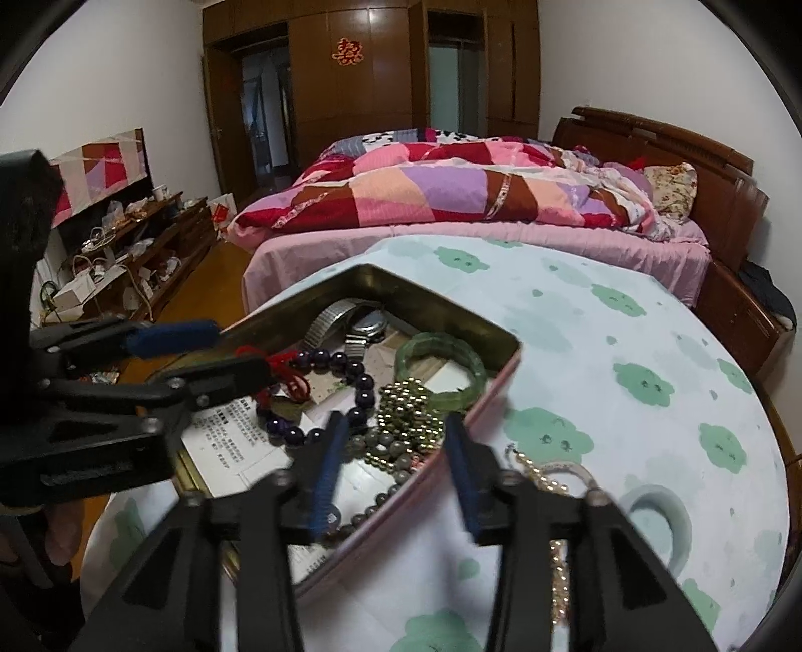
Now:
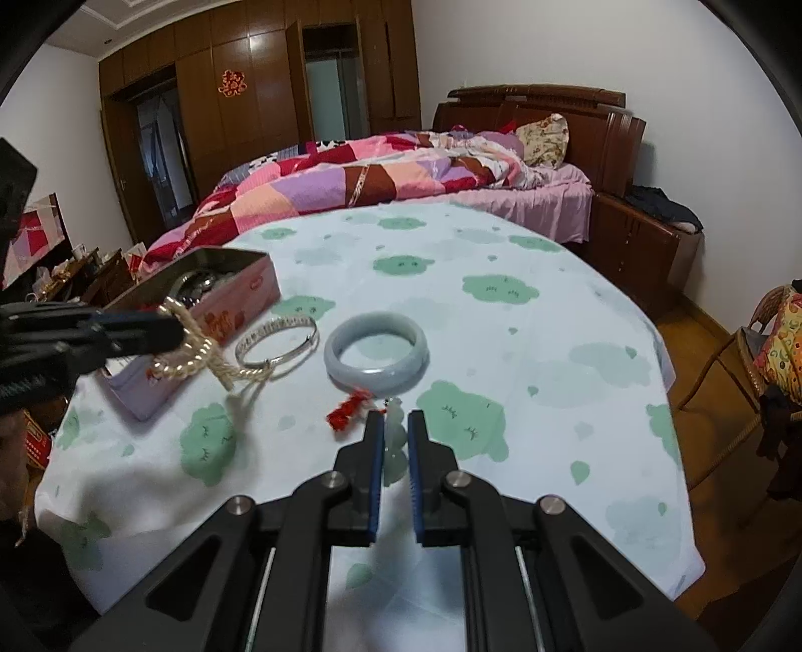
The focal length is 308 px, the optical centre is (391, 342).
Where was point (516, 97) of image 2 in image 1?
[645, 132]
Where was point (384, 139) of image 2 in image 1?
[520, 147]
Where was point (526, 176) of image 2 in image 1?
[658, 227]
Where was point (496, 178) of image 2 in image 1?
[631, 222]
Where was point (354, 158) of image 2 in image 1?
[490, 161]
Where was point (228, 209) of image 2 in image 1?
[346, 185]
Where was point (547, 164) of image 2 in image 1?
[674, 216]
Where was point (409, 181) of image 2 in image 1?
[551, 205]
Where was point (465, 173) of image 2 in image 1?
[603, 209]
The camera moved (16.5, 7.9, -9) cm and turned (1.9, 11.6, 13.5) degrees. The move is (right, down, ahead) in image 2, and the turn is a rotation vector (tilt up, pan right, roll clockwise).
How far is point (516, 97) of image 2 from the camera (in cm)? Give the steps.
In image 1: (645, 132)
Lens distortion: too large to triangulate
Depth by eye ≈ 153.9 cm
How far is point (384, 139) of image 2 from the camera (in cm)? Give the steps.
In image 1: (520, 147)
Lens distortion: too large to triangulate
Depth by eye ≈ 126.0 cm
